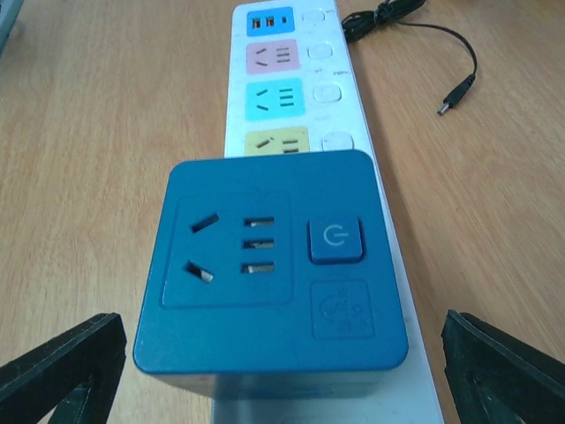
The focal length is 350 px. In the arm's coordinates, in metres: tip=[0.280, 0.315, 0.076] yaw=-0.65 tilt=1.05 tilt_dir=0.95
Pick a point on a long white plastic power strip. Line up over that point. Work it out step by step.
Long white plastic power strip: pixel (293, 96)
Spot straight below the gripper: (282, 332)
Gap right in the image ≈ 0.004 m
Gap up in the image ≈ 0.141 m
Image right, in the arm's axes = (cos(yaw), sin(yaw)) = (cos(-0.65), sin(-0.65)) = (0.796, -0.605)
Image up, in the arm's axes = (-sin(yaw), cos(yaw)) = (0.605, 0.796)
Move = gap right · image right + gap up · image up = 0.004 · (0.796, -0.605) + 0.141 · (0.605, 0.796) = (0.088, 0.110) m
Goal = tip + move = (0.280, 0.315) + (0.088, 0.110) = (0.368, 0.425) m
Length of the move = √(0.088² + 0.110²) = 0.141 m
Lined up before moving (within 0.02 m)? 0.141 ≥ 0.02, so no
